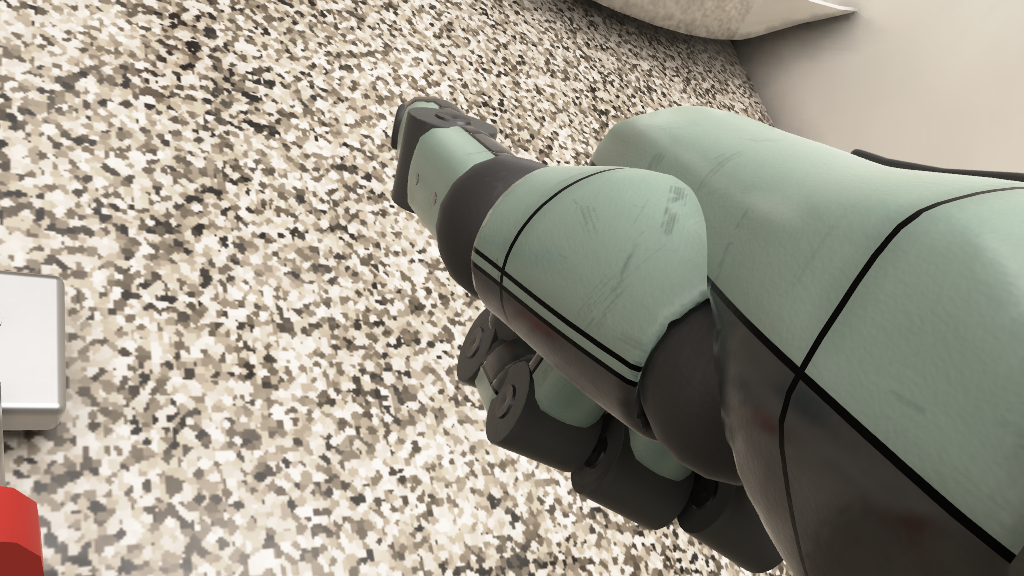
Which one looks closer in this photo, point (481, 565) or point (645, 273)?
point (645, 273)

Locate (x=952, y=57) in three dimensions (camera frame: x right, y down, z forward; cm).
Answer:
(39.8, -20.8, 76.4)

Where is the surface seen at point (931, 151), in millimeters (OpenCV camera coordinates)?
(383, -125, 770)

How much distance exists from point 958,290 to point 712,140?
0.051 m

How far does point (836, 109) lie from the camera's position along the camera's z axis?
2.792 feet

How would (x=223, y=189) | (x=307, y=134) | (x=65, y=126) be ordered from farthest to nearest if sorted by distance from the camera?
(x=307, y=134) → (x=223, y=189) → (x=65, y=126)

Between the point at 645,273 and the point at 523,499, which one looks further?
the point at 523,499

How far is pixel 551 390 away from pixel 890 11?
0.823 meters

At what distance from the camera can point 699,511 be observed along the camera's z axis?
5.30 inches

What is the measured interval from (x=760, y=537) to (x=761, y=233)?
0.066m

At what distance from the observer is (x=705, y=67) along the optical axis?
2.900 ft

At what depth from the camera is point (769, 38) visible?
0.924 m

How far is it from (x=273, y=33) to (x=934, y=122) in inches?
23.17

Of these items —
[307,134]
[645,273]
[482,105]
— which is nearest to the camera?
[645,273]

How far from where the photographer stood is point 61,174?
0.385 meters

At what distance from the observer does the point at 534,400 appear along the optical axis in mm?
132

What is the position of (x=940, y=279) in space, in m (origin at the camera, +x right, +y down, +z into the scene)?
(0.033, -0.001, 0.065)

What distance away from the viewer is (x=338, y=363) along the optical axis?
418mm

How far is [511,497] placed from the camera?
436mm

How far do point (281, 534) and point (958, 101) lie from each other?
0.693 meters

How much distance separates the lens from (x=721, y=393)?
0.082 meters

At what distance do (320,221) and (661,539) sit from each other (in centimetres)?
26.2

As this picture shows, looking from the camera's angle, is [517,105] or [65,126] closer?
[65,126]
